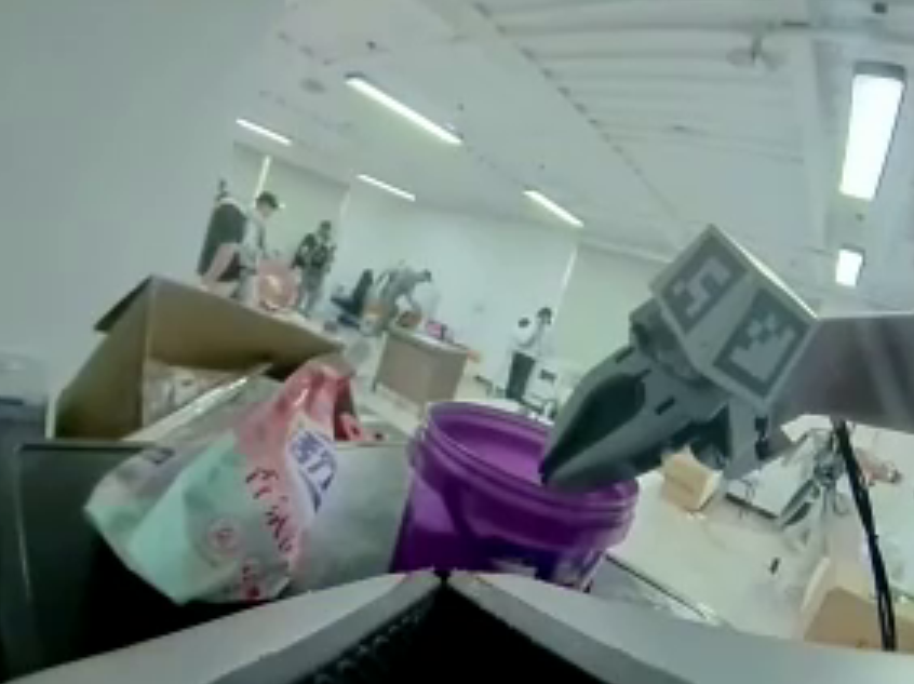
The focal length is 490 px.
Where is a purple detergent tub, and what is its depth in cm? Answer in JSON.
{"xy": [481, 510], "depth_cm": 27.9}
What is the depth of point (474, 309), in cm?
462.2
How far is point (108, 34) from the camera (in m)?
0.94
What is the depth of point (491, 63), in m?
2.91
